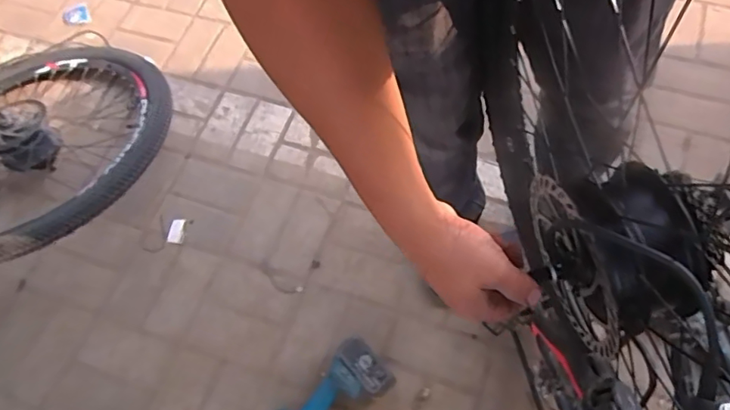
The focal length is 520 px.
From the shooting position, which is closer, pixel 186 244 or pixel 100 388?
pixel 100 388

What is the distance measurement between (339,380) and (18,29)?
1269 millimetres

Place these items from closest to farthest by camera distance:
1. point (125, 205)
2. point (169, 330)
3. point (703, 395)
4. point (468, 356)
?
point (703, 395), point (468, 356), point (169, 330), point (125, 205)

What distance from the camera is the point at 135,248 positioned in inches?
46.19

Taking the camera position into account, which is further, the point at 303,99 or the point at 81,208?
the point at 81,208

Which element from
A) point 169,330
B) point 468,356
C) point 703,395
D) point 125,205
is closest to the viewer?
point 703,395

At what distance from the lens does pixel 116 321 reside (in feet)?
3.639

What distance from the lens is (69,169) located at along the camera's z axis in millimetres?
1264

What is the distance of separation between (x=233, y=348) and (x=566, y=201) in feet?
2.746

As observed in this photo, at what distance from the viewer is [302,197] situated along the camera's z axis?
117.3 centimetres

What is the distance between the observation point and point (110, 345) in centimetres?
108.4

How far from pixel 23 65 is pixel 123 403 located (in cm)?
90.0

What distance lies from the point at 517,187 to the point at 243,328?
2.107 feet

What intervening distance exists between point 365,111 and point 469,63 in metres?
0.306

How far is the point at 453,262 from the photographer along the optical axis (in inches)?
14.64

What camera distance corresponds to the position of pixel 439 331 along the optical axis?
3.267 feet

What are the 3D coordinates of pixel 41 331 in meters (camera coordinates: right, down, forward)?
(-0.638, 0.252, 1.099)

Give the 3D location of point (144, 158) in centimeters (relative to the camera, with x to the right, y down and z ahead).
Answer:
(-44.6, -9.5, 111.0)

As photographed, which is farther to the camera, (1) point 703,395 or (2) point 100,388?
(2) point 100,388

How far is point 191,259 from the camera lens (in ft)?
3.755

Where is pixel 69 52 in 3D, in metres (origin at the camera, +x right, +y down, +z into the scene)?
(-0.745, -0.389, 1.400)

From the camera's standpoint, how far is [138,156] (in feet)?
3.631

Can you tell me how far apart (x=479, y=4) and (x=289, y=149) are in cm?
74.6
